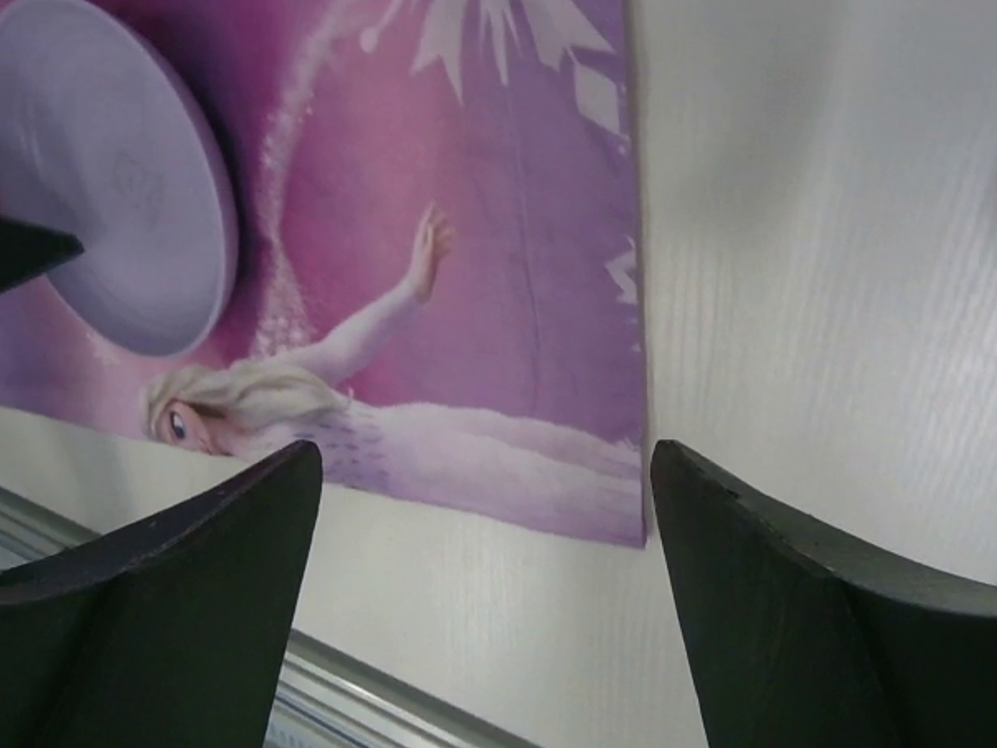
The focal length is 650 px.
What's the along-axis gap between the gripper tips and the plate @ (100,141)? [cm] 25.8 centimeters
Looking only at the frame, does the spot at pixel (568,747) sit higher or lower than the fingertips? lower
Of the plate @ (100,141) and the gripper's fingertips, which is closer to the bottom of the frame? the gripper's fingertips
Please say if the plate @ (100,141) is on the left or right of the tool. left
